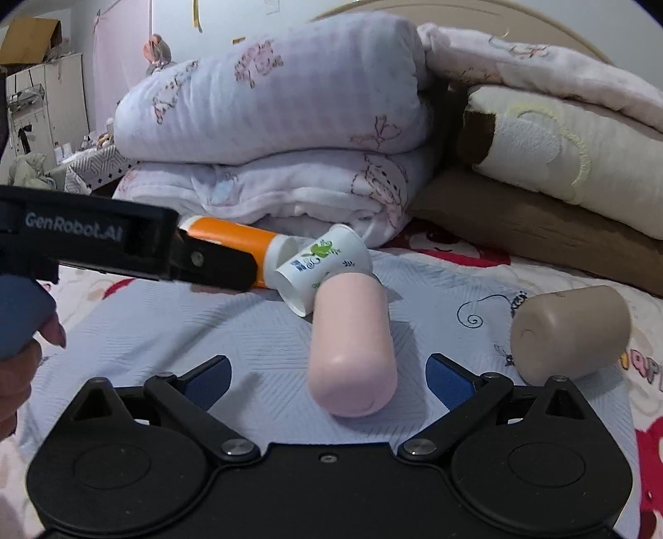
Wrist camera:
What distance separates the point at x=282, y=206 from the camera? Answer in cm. about 43.1 cm
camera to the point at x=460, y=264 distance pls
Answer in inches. about 15.5 in
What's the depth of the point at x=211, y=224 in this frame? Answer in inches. about 13.4 in
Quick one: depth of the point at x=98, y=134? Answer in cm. about 156.9 cm
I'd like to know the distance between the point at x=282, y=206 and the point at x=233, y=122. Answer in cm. about 15.2 cm
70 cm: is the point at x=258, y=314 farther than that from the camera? no
